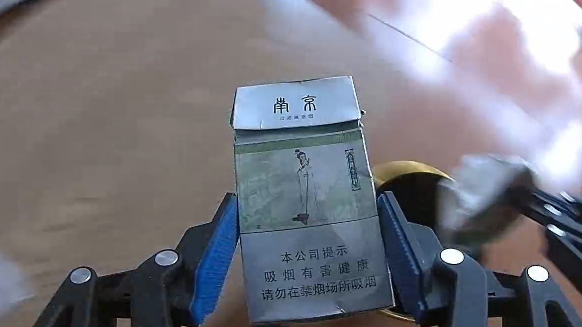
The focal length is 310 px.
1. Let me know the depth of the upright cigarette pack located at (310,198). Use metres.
0.110 m
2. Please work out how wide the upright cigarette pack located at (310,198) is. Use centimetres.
5.1 cm
